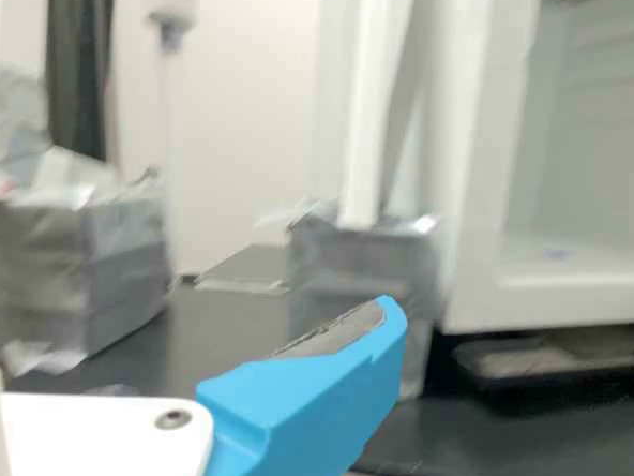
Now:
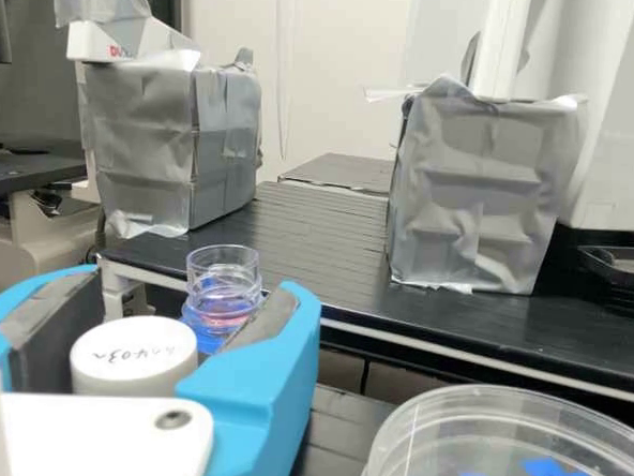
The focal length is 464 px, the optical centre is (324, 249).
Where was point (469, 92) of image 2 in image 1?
[334, 226]
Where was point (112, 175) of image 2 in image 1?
[7, 307]
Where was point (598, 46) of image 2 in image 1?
[448, 174]
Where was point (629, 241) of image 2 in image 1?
[501, 337]
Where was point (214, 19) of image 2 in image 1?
[140, 118]
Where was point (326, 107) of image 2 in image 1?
[253, 195]
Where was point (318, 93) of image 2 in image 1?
[245, 182]
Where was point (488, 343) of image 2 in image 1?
[370, 462]
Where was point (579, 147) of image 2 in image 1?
[438, 264]
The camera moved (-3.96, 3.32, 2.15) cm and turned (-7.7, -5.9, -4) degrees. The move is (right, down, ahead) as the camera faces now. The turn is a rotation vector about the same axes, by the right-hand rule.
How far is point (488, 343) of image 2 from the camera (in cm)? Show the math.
Same point in image 1: (370, 462)
Lens distortion: small
Without the rotation = (370, 462) rotated by (7.7, 5.9, 4) degrees = (403, 397)
Shift in x = 403 - 488 = -85 px
Pixels from centre = 403 - 324 = 79 px
Depth = (focal length * move right - pixels from centre * move ahead) / shift = (464 * (-3.96) - 79 * 2.15) / (-85) = (-1837.44 - 169.85) / (-85) = -2007.29 / (-85) = 23.6 cm
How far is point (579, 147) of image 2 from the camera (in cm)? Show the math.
Same point in image 1: (438, 264)
Lens distortion: small
Without the rotation = (438, 264) rotated by (7.7, 5.9, 4) degrees = (492, 211)
Shift in x = 492 - 579 = -87 px
Pixels from centre = 492 - 324 = 168 px
Depth = (focal length * move right - pixels from centre * move ahead) / shift = (464 * (-3.96) - 168 * 2.15) / (-87) = (-1837.44 - 361.2) / (-87) = -2198.64 / (-87) = 25.3 cm
